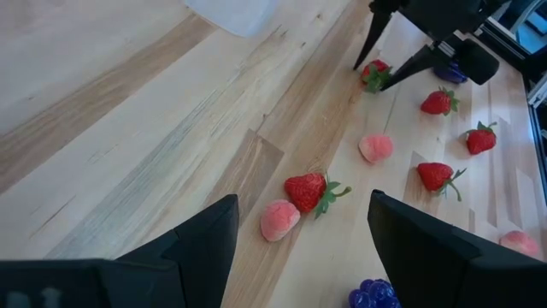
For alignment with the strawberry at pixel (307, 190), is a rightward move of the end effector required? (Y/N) Y.
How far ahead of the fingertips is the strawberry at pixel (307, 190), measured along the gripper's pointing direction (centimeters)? The strawberry at pixel (307, 190): 10.4 cm.
